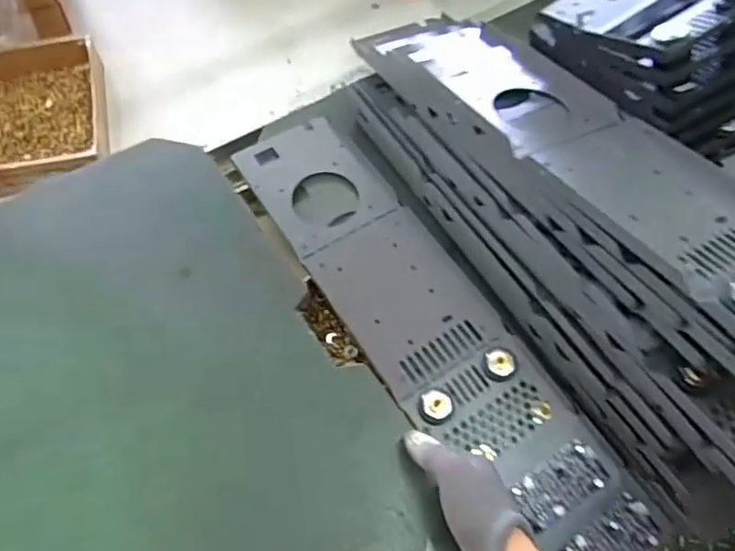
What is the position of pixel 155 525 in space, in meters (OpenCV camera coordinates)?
(-0.172, 0.203, 0.490)

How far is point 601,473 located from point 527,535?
193mm

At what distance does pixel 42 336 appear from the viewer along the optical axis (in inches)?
22.60

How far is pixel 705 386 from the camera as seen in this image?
530 mm

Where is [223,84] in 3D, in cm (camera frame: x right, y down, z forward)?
(-21.4, -28.4, 88.0)

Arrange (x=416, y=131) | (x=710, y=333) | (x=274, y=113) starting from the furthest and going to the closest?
(x=274, y=113)
(x=416, y=131)
(x=710, y=333)

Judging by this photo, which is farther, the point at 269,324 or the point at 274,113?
the point at 274,113

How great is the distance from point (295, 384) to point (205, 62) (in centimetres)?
57.8

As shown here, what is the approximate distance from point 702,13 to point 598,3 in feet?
0.387

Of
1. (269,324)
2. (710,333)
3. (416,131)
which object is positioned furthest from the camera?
(416,131)

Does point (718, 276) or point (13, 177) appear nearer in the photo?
point (718, 276)

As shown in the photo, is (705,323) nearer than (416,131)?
Yes

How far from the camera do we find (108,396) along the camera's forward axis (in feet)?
1.818

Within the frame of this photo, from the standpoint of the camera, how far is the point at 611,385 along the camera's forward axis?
0.601m

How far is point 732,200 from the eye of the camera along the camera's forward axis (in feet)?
1.863

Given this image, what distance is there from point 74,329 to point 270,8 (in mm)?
624

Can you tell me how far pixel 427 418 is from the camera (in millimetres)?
639

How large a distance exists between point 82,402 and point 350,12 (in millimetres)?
723

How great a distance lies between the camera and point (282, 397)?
537mm

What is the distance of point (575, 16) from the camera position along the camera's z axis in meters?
0.681

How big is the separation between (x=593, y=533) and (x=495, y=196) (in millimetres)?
346

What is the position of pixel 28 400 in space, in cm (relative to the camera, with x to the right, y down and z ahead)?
(-31.3, 11.5, 55.0)

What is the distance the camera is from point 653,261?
1.660 ft
